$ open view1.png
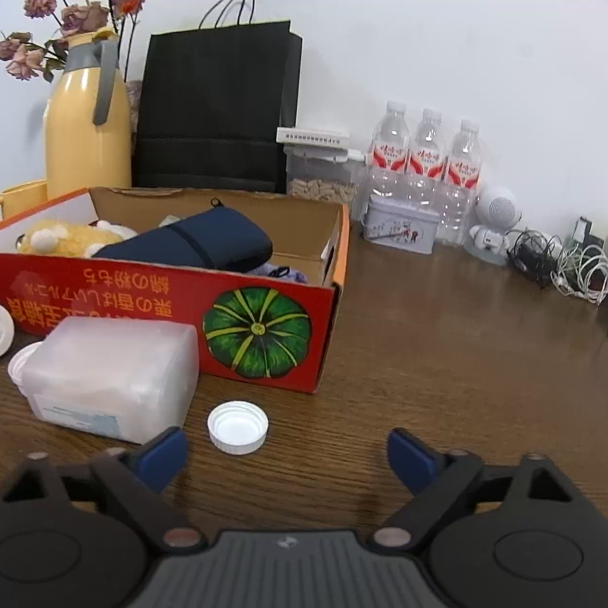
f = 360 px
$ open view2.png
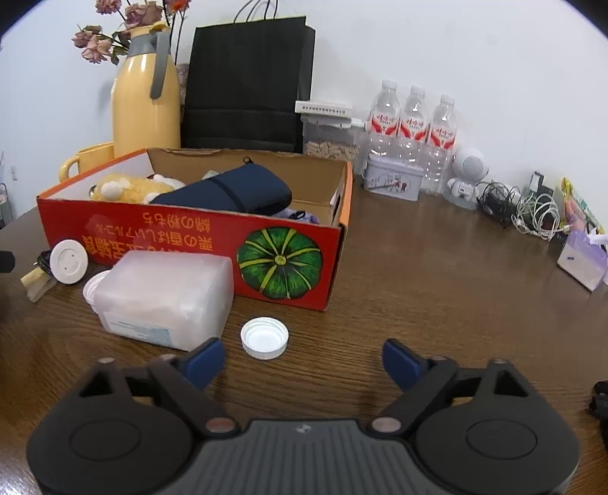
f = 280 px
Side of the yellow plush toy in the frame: left.
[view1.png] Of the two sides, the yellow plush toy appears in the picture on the left.
